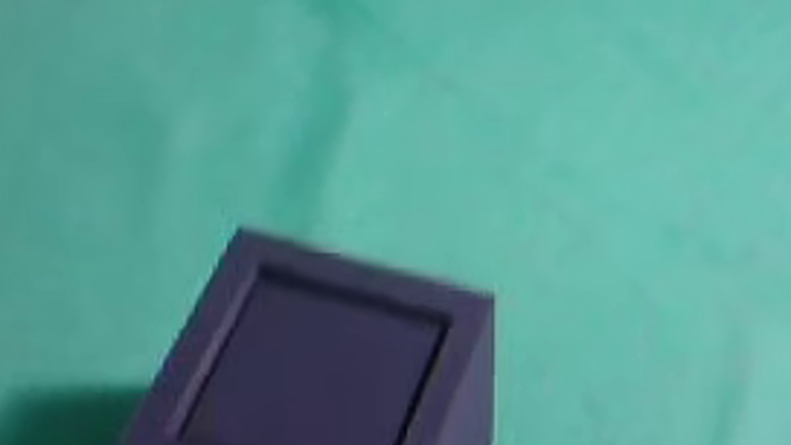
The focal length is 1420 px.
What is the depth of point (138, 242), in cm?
51.4
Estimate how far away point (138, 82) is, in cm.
56.3
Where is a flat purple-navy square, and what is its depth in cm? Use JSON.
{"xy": [309, 385], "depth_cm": 38.4}
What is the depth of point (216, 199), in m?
0.527
